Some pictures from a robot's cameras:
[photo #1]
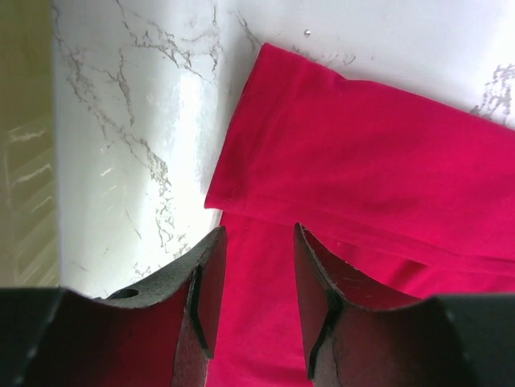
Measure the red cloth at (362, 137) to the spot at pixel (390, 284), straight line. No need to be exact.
Looks like 4 inches.

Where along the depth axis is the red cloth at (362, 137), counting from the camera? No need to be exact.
Its depth is about 7 inches.

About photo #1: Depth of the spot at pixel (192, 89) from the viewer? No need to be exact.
It's 7 inches away.

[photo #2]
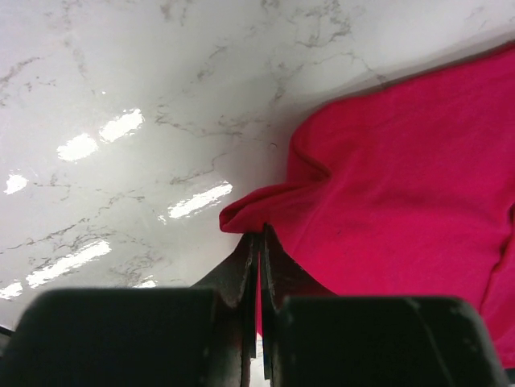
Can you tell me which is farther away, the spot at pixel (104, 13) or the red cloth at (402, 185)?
It would be the red cloth at (402, 185).

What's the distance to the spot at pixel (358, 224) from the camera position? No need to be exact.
8 inches from the camera.

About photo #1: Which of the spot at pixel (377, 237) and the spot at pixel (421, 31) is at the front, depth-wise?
the spot at pixel (421, 31)

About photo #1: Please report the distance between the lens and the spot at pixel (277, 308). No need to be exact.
Maybe 9 inches.

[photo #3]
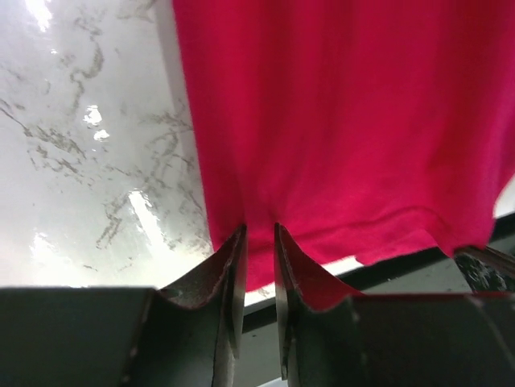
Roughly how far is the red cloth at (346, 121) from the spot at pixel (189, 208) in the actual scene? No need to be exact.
It comes to 3 inches.

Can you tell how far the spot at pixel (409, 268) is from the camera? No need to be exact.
Roughly 10 inches.

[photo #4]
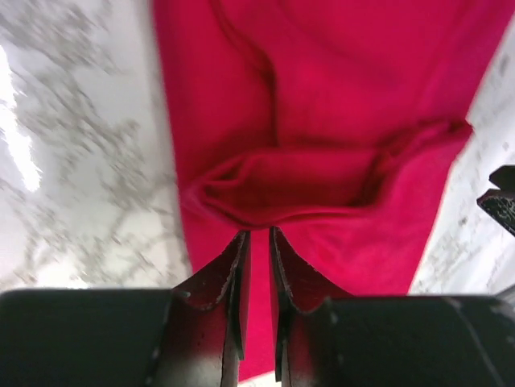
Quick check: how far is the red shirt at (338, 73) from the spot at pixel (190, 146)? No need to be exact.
Approximately 3 inches.

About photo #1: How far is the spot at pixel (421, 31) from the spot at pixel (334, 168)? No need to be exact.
About 3 inches, straight-line.

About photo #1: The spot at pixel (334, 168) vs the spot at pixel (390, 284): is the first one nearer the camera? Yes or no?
yes

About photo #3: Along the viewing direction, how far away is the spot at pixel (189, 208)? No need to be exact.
Roughly 5 inches.

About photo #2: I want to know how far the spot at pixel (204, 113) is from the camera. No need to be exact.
It's about 5 inches away.

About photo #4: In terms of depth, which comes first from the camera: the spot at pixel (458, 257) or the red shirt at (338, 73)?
The red shirt at (338, 73), it seems.

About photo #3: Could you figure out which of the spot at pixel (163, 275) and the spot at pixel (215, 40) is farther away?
The spot at pixel (163, 275) is the farther one.

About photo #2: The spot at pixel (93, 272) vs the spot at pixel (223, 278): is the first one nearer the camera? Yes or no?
no

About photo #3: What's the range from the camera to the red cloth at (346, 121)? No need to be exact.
Estimated at 5 inches.

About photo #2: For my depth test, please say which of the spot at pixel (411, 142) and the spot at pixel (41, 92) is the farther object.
It would be the spot at pixel (411, 142).

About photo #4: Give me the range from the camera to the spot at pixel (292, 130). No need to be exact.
About 6 inches.

